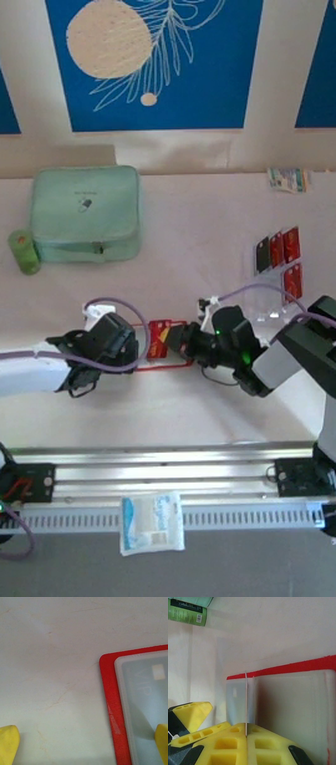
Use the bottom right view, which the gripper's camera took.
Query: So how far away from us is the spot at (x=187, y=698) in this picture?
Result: 62.6 centimeters, roughly.
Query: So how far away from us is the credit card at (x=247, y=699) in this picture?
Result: 13.4 centimeters, roughly.
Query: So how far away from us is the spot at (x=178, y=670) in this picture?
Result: 60.2 centimeters, roughly.
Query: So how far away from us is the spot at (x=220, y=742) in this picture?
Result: 7.1 centimeters, roughly.
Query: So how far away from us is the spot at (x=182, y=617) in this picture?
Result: 32.1 centimeters, roughly.
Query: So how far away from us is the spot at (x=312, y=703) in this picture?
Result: 7.7 centimeters, roughly.
